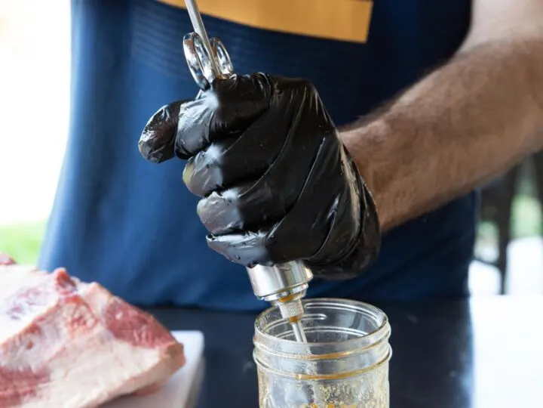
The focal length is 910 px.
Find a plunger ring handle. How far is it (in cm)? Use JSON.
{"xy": [198, 60], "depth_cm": 44.0}
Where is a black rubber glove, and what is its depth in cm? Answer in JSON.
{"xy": [270, 175], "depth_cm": 45.0}
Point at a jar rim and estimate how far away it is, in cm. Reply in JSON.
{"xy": [339, 302], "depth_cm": 51.1}
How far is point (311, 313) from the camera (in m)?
0.514
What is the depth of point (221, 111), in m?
0.432
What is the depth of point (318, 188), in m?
0.466
